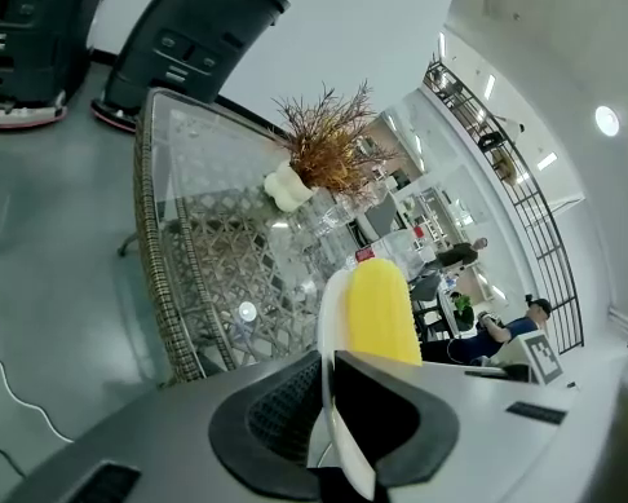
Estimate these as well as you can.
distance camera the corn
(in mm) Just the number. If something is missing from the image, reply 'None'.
129
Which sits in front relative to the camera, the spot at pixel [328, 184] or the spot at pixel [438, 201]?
spot at pixel [328, 184]
